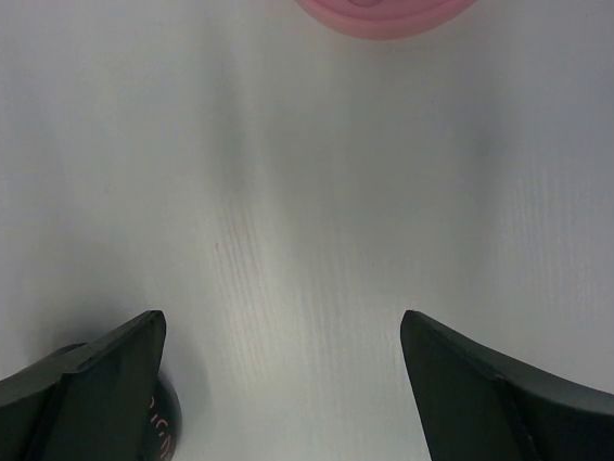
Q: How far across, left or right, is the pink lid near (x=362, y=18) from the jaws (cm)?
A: 3.7 right
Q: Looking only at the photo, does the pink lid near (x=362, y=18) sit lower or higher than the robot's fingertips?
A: higher
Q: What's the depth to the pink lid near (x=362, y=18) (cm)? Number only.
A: 19.0
